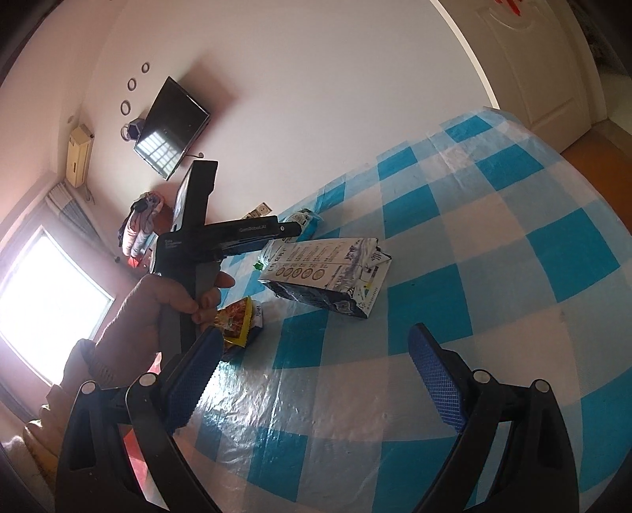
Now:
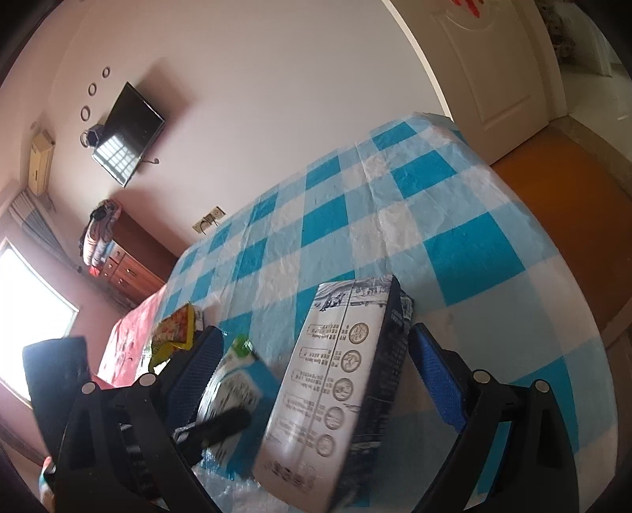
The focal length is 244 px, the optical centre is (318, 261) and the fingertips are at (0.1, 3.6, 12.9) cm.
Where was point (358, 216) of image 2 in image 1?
[450, 207]
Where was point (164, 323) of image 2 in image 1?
[216, 315]
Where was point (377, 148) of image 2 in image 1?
[453, 140]
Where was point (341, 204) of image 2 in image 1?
[427, 194]
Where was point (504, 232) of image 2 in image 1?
[598, 229]
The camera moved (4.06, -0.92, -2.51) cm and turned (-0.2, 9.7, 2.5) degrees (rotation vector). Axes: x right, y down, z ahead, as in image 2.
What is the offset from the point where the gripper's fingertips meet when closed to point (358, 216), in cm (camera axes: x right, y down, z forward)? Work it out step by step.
In image 1: (450, 207)
Lens distortion: too large to triangulate
Depth by eye ≈ 22.7 cm
Right of the camera ≈ 3.9 cm
Down from the camera ≈ -4.3 cm
From the fingertips = (right, down, depth) − fingertips = (3.9, -4.3, 22.7) − (0.1, 3.6, 12.9) = (3.8, -7.9, 9.8) cm
Would closing now pinch that exact spot? no
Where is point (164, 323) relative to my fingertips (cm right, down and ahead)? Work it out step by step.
In image 1: (216, 315)
Lens distortion: too large to triangulate
Depth by eye ≈ 26.9 cm
Right of the camera ≈ -20.4 cm
Down from the camera ≈ 8.2 cm
From the fingertips = (right, down, depth) − fingertips = (-20.4, 8.2, 26.9) − (0.1, 3.6, 12.9) = (-20.5, 4.6, 14.0) cm
Would closing now pinch that exact spot? no
